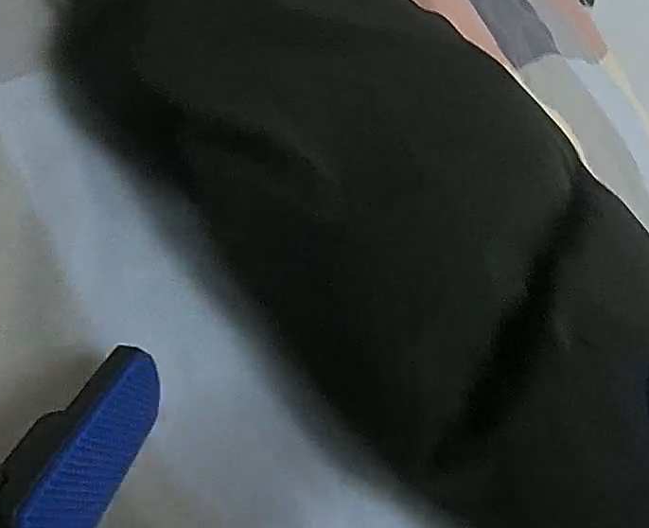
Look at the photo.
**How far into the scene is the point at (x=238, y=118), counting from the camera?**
around 12.5 cm

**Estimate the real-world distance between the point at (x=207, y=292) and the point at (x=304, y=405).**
around 3.7 cm

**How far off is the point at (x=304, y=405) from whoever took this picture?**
around 14.4 cm

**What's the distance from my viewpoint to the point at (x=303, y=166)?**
around 12.8 cm

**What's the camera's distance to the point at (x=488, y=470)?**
around 14.0 cm

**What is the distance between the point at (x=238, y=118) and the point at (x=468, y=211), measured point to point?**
around 5.8 cm

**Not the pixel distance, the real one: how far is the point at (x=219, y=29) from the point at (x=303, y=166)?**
around 3.9 cm

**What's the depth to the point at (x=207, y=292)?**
around 13.9 cm

